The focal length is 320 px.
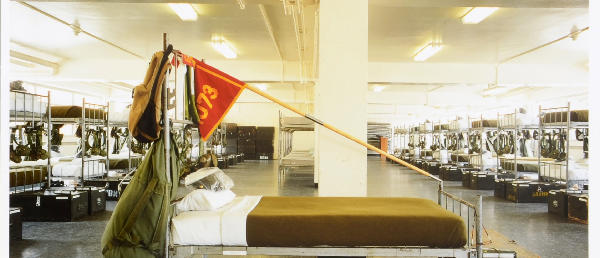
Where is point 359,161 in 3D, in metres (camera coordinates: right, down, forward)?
(0.71, 0.40, 3.86)

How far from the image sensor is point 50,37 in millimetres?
8508

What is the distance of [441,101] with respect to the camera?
17219mm

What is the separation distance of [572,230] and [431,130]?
9.90 meters

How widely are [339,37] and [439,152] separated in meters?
11.4

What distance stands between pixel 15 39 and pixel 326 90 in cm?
939

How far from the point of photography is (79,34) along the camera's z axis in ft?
26.9

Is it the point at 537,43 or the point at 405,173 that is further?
the point at 405,173

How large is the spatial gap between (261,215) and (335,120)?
63.0 inches

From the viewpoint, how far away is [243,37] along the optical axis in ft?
27.6

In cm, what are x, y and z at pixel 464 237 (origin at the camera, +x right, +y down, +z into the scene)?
(141, 93, 274)

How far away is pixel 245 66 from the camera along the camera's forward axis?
36.0ft

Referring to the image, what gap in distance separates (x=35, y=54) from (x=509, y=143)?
14.9m

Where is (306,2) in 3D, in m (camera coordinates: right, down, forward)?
(0.10, -1.94, 4.90)

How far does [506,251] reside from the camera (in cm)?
289

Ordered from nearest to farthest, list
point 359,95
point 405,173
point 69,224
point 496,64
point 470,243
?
point 470,243
point 359,95
point 69,224
point 496,64
point 405,173

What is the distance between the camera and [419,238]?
275cm

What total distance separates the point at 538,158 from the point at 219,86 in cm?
793

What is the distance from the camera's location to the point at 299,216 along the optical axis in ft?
9.05

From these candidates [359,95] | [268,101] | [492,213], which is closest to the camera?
[359,95]

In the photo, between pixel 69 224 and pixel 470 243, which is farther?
pixel 69 224

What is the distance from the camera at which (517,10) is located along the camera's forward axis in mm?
6363

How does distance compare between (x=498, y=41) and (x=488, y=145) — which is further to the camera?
(x=488, y=145)
